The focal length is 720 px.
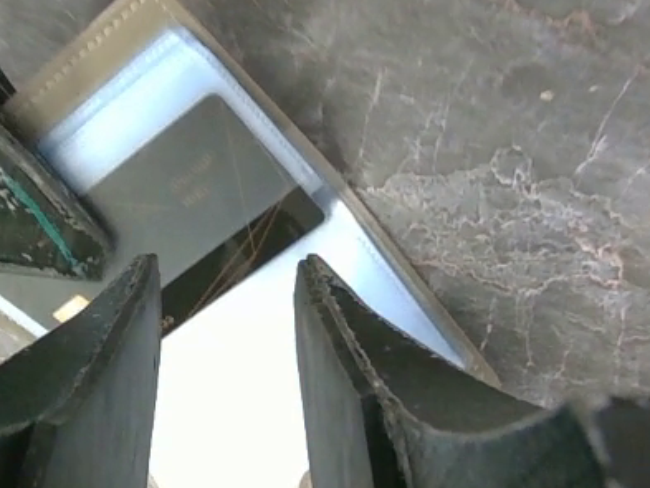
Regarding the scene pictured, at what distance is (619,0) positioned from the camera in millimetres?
203

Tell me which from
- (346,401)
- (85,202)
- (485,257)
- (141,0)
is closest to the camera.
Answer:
(346,401)

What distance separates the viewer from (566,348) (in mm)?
202

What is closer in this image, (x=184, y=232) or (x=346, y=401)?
(x=346, y=401)

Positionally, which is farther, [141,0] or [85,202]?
[85,202]

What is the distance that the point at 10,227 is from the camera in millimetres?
178

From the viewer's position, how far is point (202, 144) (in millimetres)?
186

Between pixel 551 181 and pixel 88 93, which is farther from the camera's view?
pixel 551 181

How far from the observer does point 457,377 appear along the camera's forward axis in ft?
0.290

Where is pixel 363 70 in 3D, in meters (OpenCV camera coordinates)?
(0.011, -0.054, 0.220)

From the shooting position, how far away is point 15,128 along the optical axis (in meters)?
0.170

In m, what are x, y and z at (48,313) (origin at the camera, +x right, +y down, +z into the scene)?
(-0.081, 0.020, 0.203)

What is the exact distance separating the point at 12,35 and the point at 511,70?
7.07 inches

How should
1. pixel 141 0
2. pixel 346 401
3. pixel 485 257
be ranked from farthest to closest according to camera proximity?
1. pixel 485 257
2. pixel 141 0
3. pixel 346 401

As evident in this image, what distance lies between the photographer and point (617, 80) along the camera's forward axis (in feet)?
0.662

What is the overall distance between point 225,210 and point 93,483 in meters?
0.125

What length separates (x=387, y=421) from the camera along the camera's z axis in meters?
0.070

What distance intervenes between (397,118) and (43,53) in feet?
0.438

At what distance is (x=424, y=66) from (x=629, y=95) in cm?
5.5

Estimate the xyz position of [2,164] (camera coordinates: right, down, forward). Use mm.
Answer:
(-80, -19, 167)

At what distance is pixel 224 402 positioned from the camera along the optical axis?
21.6 centimetres

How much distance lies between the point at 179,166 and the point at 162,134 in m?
0.010

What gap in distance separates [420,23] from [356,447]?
16.6 cm
